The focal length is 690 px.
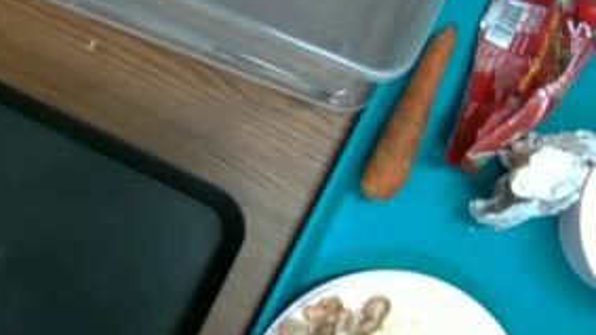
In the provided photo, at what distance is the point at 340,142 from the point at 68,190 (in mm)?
176

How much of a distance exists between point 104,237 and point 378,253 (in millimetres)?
175

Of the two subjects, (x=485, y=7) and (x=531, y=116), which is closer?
(x=531, y=116)

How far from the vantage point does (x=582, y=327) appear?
46.9 centimetres

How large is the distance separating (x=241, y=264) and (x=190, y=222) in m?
0.042

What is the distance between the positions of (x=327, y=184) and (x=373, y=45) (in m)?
0.094

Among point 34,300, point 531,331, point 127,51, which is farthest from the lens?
point 531,331

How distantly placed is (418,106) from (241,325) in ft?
0.581

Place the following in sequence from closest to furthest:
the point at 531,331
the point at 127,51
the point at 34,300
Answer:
the point at 34,300
the point at 127,51
the point at 531,331

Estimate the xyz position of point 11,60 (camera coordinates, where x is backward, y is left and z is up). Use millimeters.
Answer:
(-419, 180, 68)

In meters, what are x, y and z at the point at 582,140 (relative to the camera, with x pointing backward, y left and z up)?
(-0.427, -0.167, 0.015)

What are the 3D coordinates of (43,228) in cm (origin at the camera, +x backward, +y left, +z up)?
(-41.0, 15.8, -3.8)

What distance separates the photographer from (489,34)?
0.469 meters

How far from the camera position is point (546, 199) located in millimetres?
412

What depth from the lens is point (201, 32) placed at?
1.357ft

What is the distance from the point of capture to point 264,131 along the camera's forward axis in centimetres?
44.5

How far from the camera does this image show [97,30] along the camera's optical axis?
431 mm

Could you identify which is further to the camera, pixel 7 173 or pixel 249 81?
pixel 249 81

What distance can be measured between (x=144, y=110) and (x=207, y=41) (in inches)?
2.32

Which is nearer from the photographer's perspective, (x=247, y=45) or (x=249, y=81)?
(x=247, y=45)

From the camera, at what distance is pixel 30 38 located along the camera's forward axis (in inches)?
16.63

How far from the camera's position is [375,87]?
449 mm

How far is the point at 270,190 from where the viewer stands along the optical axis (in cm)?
44.2
